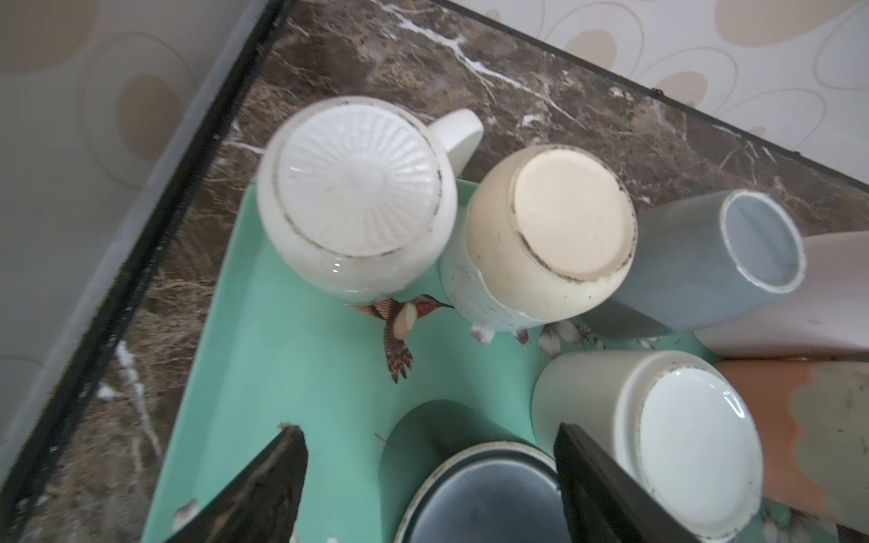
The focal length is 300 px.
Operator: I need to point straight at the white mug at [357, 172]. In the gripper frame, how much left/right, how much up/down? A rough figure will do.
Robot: The alignment correction needed for the white mug at [357, 172] in the gripper's frame is 0.03 m left and 0.06 m up.
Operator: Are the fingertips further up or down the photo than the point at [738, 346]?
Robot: The fingertips are further down in the photo.
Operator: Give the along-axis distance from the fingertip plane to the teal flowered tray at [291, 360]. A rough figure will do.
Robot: 0.09 m.
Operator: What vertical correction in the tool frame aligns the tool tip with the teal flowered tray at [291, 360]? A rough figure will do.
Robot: The up/down move of the end effector in its own frame that lines it up with the teal flowered tray at [291, 360] is 0.05 m down.
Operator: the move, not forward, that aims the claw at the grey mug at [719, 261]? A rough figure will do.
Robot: 0.14 m right and 0.03 m up to line up with the grey mug at [719, 261].
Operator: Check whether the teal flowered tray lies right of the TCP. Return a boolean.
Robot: False
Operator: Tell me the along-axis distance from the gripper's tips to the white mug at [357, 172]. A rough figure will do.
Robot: 0.08 m.
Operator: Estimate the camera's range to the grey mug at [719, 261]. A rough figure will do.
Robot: Maybe 0.15 m.
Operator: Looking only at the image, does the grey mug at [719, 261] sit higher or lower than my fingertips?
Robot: In the image, the grey mug at [719, 261] appears higher than the fingertips.
